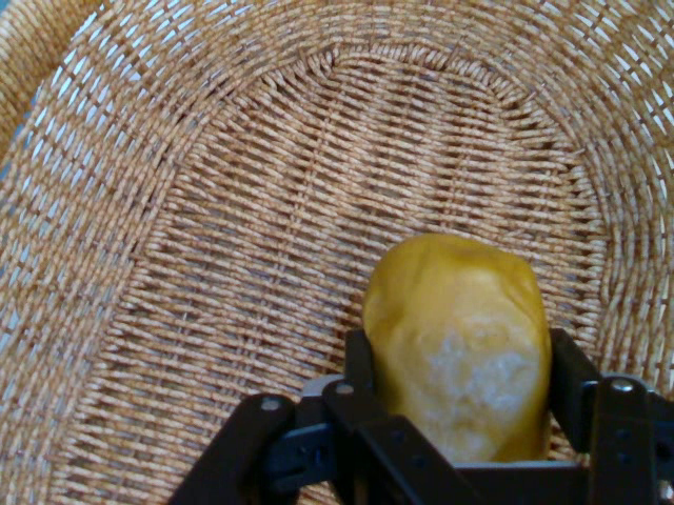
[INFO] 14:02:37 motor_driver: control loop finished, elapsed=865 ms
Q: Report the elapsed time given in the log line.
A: 865 ms
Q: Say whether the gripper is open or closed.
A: Closed around an object
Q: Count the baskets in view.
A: There is one basket.
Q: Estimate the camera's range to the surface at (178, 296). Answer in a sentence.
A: The image puts the surface at (178, 296) at a depth of 24.4 centimeters.
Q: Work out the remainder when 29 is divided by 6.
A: 5
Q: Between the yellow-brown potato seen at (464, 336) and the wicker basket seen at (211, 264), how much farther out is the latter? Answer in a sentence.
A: The depth of the wicker basket seen at (211, 264) exceeds that of the yellow-brown potato seen at (464, 336) by 8.9 centimeters.
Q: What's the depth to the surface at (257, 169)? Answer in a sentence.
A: By my estimate, the surface at (257, 169) is 26.0 centimeters from the camera.
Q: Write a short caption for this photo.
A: A black gripper holds a rounded yellow-brown object over a woven wicker basket.
